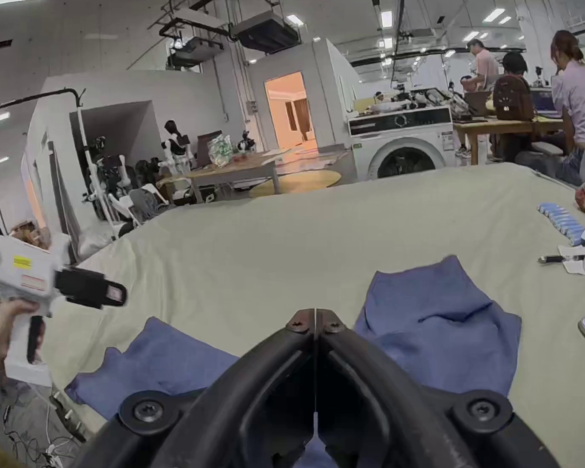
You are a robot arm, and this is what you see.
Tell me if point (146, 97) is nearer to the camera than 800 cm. Yes.
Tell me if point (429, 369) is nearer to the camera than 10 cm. No.
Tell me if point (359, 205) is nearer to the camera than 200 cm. Yes.
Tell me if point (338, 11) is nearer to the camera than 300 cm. No.
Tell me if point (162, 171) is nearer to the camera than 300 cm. No.
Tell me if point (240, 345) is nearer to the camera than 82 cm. Yes.
